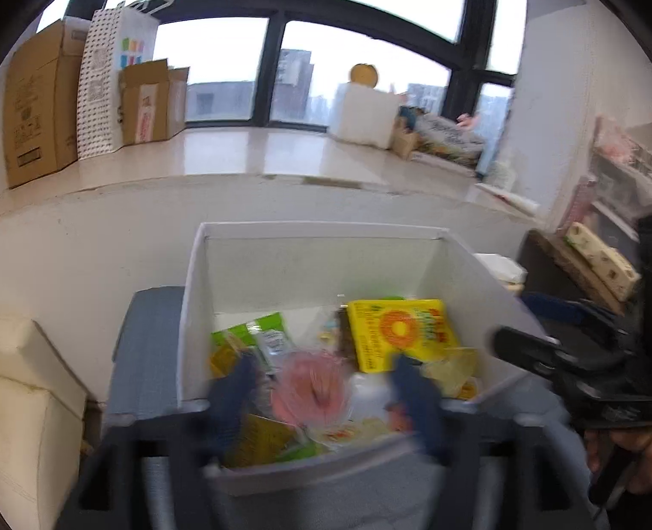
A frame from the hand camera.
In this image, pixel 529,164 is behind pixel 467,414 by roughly 513 millimeters.
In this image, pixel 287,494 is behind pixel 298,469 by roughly 60 millimeters.
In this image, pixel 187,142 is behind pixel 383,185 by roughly 93 millimeters.
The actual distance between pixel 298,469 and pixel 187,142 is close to 616 millimeters.
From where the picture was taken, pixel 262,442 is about 150 millimeters away.
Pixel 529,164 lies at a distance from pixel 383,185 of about 587 millimeters.
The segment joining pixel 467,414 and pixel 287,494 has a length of 173 millimeters.
